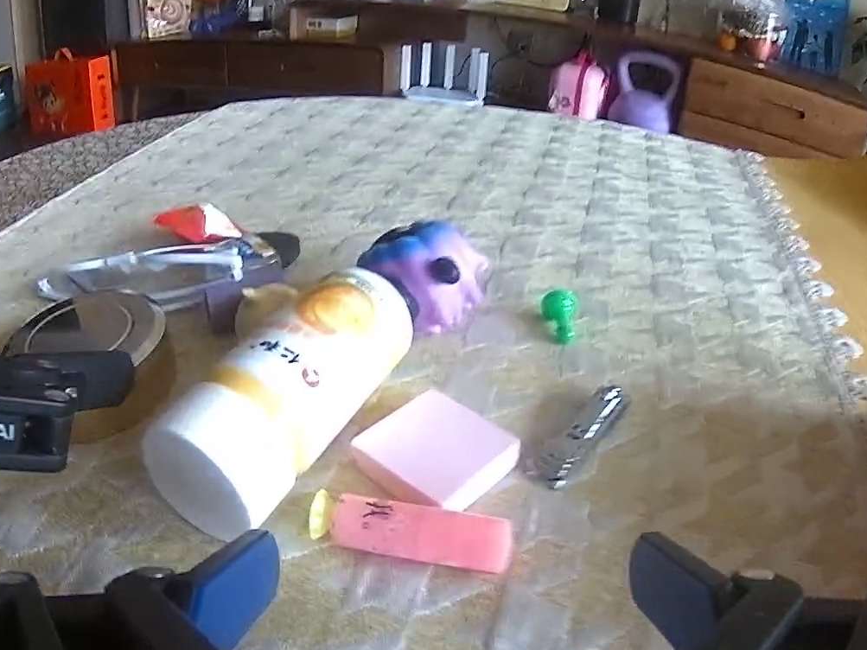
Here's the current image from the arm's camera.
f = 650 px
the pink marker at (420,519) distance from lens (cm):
18.5
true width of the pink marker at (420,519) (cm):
1.7
